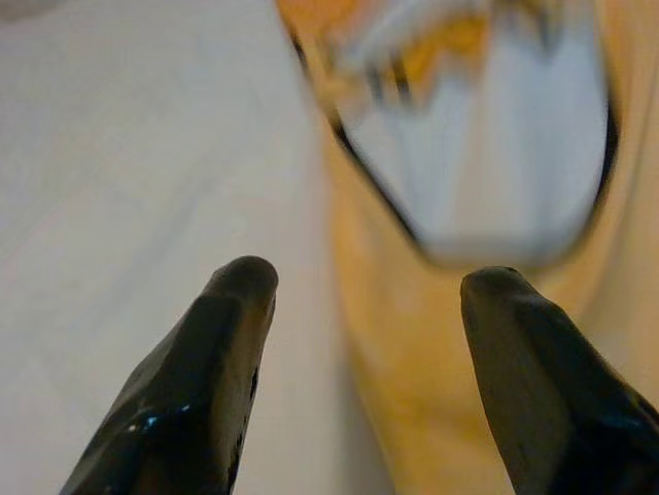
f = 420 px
**I want to know how far the spot at (101, 156) is from the camera. Measure in inches.**
11.9 in

**In this picture, how far from the camera is the spot at (233, 171), in inches?**
9.1 in

**What's farther from the viewpoint: the spot at (182, 189) or the spot at (127, 321)?**
the spot at (182, 189)

**What's the distance from my viewpoint to the spot at (111, 318), in inches?**
7.9 in

**Tell me the distance from the viewpoint to the spot at (18, 285). Measure in inches.**
9.6 in

**Tell me if the spot at (237, 429) is beyond 4 in from the camera.**
no

